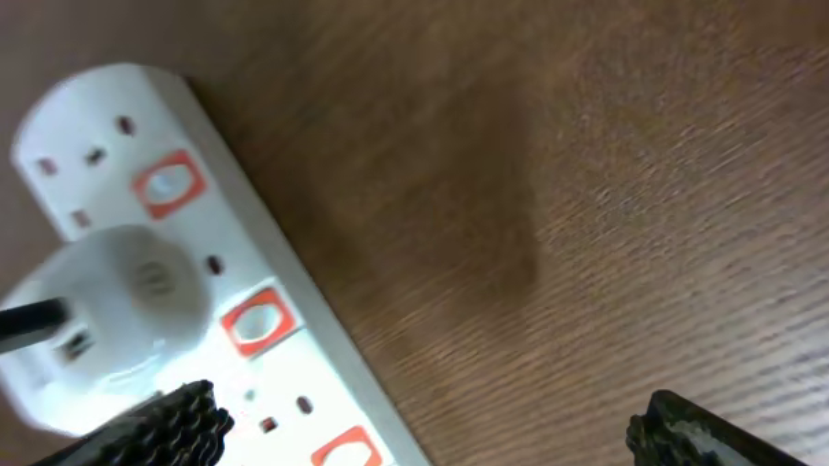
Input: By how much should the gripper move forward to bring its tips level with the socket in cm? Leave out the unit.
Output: 4.2
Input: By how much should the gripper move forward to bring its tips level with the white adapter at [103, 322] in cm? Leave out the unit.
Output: 2.7
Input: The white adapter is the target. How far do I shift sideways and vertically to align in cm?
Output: 8.9 left; 0.3 up
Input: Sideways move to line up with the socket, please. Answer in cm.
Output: 4.6 left
